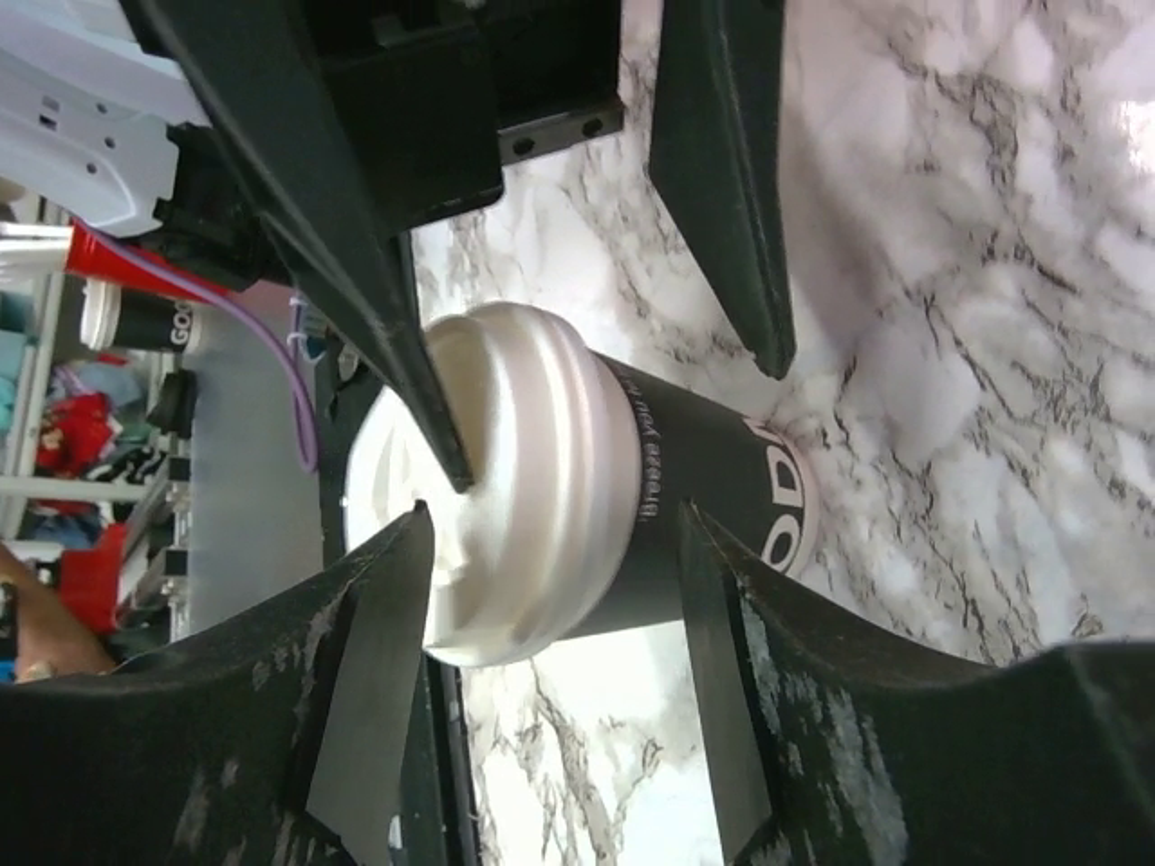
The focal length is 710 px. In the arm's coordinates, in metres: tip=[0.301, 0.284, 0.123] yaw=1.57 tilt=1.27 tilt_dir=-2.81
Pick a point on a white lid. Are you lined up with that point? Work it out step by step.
White lid: pixel (531, 542)
Spot straight below the gripper: (553, 530)
Gap right in the picture ≈ 0.005 m, ignoring height (the point only appears left of the landing spot because of the viewpoint)
Gap up in the picture ≈ -0.004 m
Picture right, in the arm's axes = (cos(yaw), sin(yaw)) = (cos(1.57), sin(1.57)) = (0.001, 1.000)
Picture up, in the arm's axes = (-sin(yaw), cos(yaw)) = (-1.000, 0.001)
Move = gap right * picture right + gap up * picture up = 0.005 * (0.001, 1.000) + (-0.004) * (-1.000, 0.001) = (0.004, 0.005) m
Goal = tip + move = (0.301, 0.284) + (0.004, 0.005) = (0.305, 0.289) m
Distance to move = sqrt(0.004^2 + 0.005^2) = 0.006 m
Lined up (within 0.02 m)? 0.006 < 0.02, so yes
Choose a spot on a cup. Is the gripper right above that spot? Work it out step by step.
Cup: pixel (587, 450)
Spot straight below the gripper: (553, 530)
Gap right in the picture ≈ 0.015 m
Gap up in the picture ≈ 0.014 m
Picture right, in the arm's axes = (cos(yaw), sin(yaw)) = (cos(1.57), sin(1.57)) = (0.001, 1.000)
Picture up, in the arm's axes = (-sin(yaw), cos(yaw)) = (-1.000, 0.001)
Move = gap right * picture right + gap up * picture up = 0.015 * (0.001, 1.000) + 0.014 * (-1.000, 0.001) = (-0.014, 0.015) m
Goal = tip + move = (0.301, 0.284) + (-0.014, 0.015) = (0.287, 0.299) m
Distance to move = sqrt((-0.014)^2 + 0.015^2) = 0.021 m
Lined up (within 0.02 m)? 0.021 >= 0.02, so no
